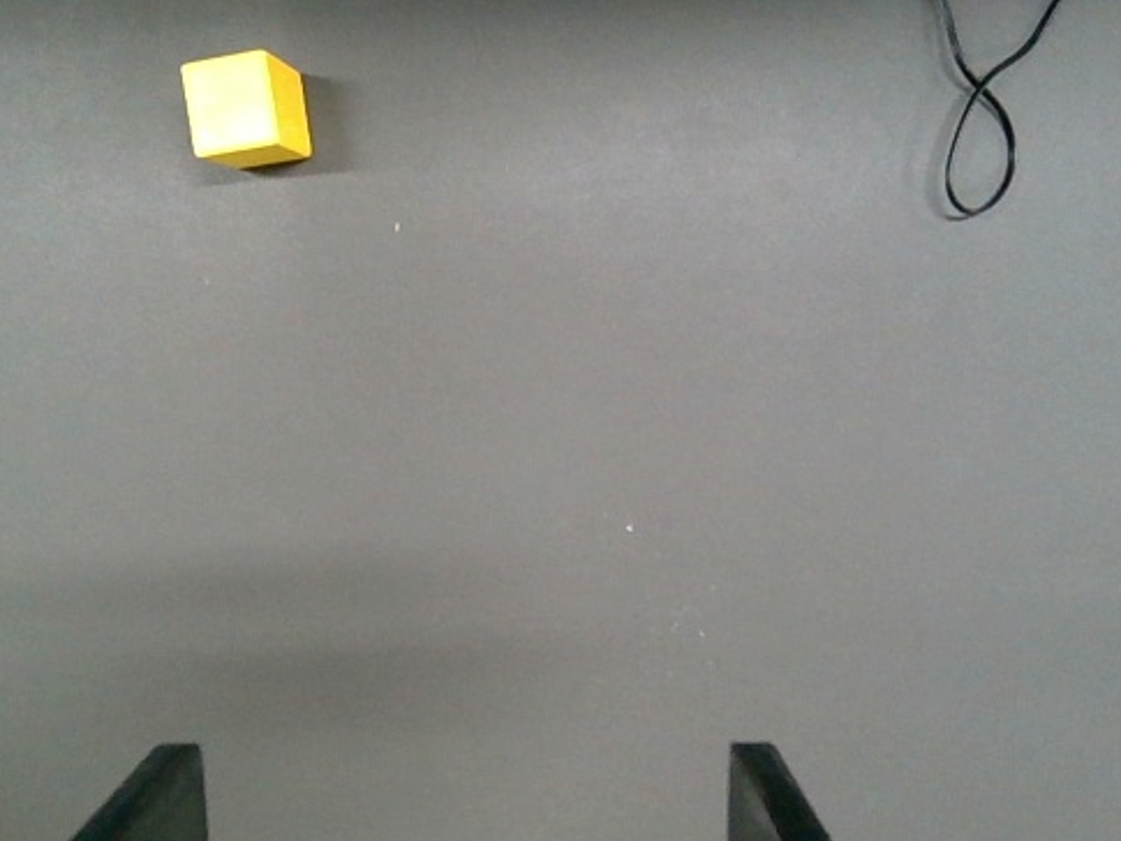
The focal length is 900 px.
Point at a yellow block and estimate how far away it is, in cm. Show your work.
Position in the image: (248, 102)
Endpoints: (238, 53), (255, 165)
Size in pixels = √((255 − 238)² + (165 − 53)²) = 113 px
Actual size ≈ 5.8 cm
Depth = focal length × actual size ÷ size in pixels = 900 × 5.8 ÷ 113 = 46.2 cm
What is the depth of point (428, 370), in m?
0.551
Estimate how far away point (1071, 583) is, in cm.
56.7
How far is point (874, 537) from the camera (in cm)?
56.4
